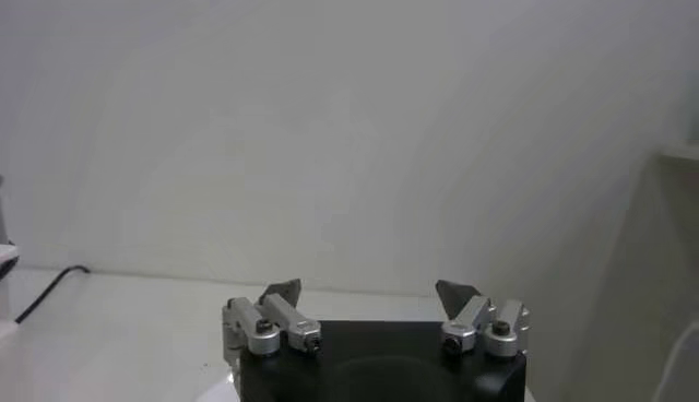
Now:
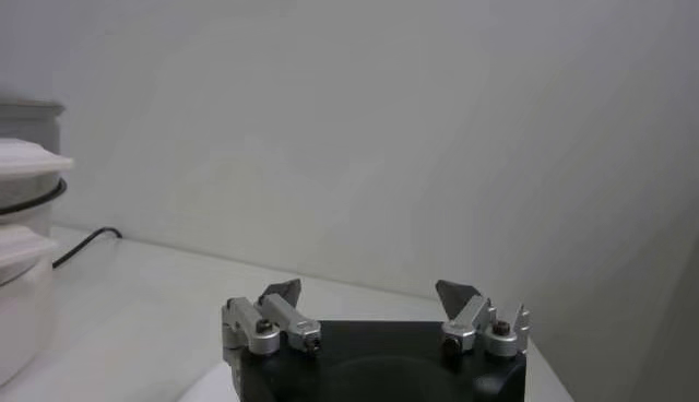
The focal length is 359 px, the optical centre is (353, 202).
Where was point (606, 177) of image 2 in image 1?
[545, 169]
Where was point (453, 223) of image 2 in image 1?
[410, 225]
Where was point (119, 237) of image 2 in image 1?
[87, 273]
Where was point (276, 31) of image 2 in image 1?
[217, 56]
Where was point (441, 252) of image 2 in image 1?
[402, 253]
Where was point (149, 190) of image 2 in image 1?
[111, 223]
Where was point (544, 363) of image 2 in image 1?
hidden
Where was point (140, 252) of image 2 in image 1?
[111, 286]
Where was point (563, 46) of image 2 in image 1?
[495, 50]
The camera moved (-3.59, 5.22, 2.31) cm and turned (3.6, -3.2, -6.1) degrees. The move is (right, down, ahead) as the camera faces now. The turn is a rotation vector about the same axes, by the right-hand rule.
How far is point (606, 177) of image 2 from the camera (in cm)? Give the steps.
Match in image 1: (545, 169)
Lens distortion: small
Without the rotation = (545, 169) rotated by (-3.6, 3.2, 6.1) degrees = (572, 213)
Disparity in y = 213 − 177 = 36 px
Pixels from centre = 213 − 202 = 11 px
Depth = (focal length × move down − pixels from centre × move ahead) ÷ disparity = (359 × 5.22 − 11 × 2.31) ÷ 36 = (1873.98 − 25.41) ÷ 36 = 1848.57 ÷ 36 = 51.3 cm
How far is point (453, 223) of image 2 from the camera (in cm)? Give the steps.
Match in image 1: (410, 225)
Lens distortion: small
Without the rotation = (410, 225) rotated by (-3.6, 3.2, 6.1) degrees = (427, 255)
Disparity in y = 255 − 223 = 32 px
Pixels from centre = 255 − 202 = 53 px
Depth = (focal length × move down − pixels from centre × move ahead) ÷ disparity = (359 × 5.22 − 53 × 2.31) ÷ 32 = (1873.98 − 122.43) ÷ 32 = 1751.55 ÷ 32 = 54.7 cm
